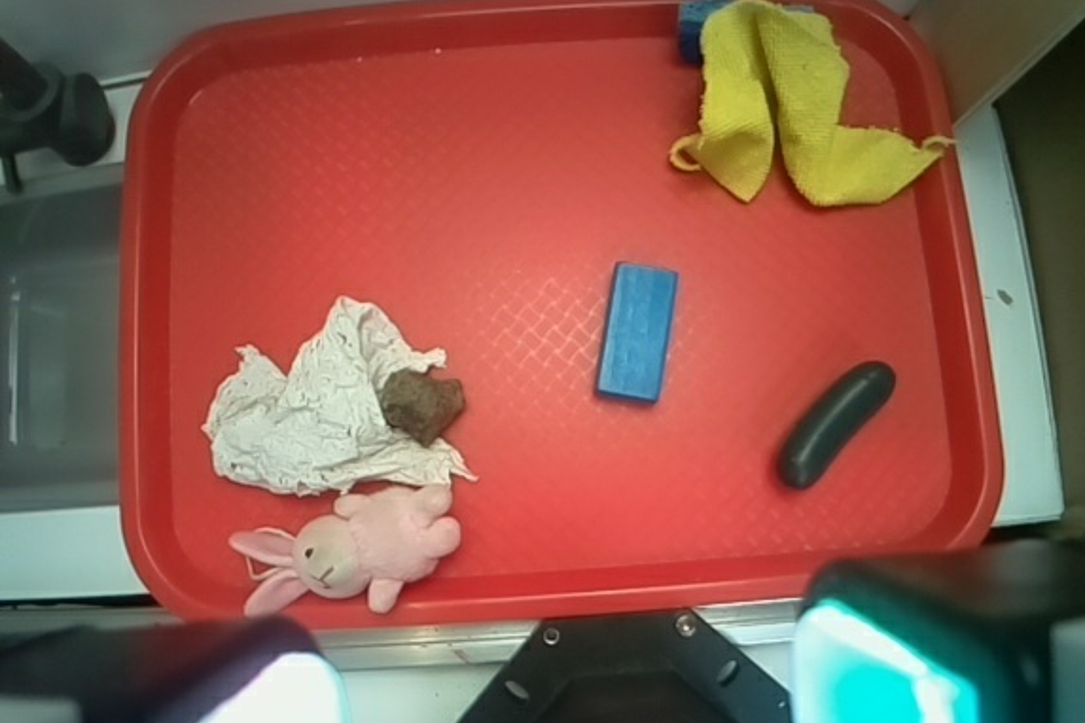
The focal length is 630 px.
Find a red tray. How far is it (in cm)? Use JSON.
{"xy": [512, 141], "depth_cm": 30.2}
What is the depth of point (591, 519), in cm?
28.9
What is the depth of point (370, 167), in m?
0.30
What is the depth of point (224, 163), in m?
0.30
